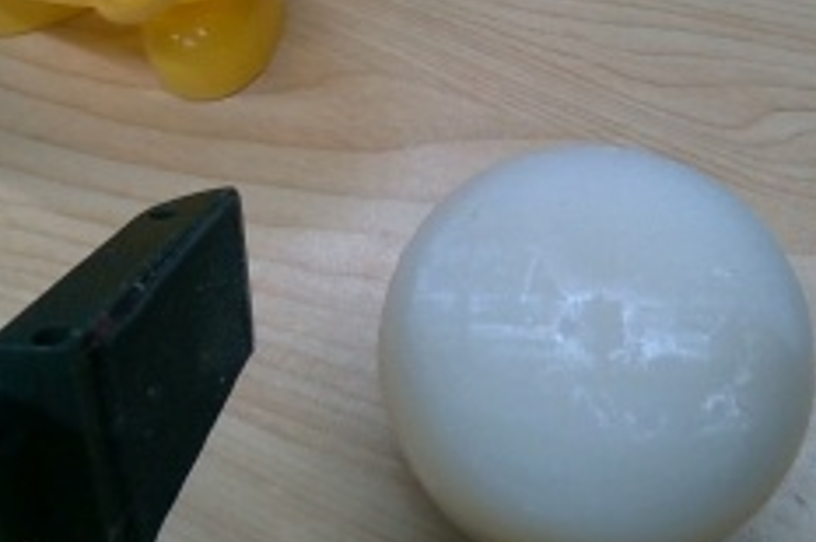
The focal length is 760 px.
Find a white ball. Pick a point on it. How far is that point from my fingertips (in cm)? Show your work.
Where the fingertips would meet: pixel (545, 246), depth ~ 11.2 cm
White ball: pixel (597, 330), depth ~ 10.7 cm
Ahead = object depth - fingertip depth = 10.7 - 11.2 = -0.5 cm
Right of the fingertips ~ 0.7 cm
Down from the fingertips ~ 1.1 cm
Total distance = sqrt(ahead**2 + right**2 + down**2) = sqrt((-0.5)**2 + 0.7**2 + 1.1**2) = 1.4 cm
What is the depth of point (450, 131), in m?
0.18
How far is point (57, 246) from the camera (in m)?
0.16
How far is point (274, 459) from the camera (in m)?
0.14
